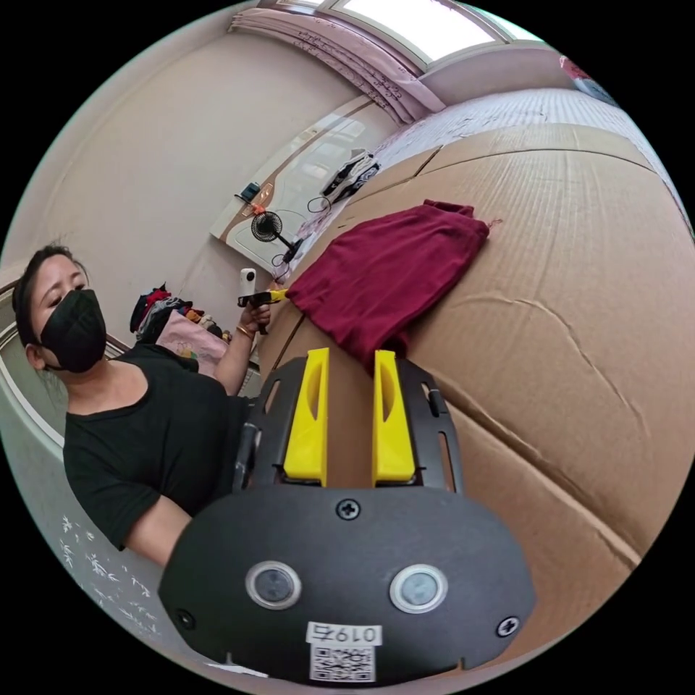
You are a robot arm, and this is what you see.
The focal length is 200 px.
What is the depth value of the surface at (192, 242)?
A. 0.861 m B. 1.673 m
B
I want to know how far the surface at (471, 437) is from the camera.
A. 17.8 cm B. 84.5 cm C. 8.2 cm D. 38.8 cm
A
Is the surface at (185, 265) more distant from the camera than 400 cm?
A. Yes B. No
B
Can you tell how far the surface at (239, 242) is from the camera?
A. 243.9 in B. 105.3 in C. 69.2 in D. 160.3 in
C
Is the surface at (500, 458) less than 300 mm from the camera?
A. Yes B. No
A
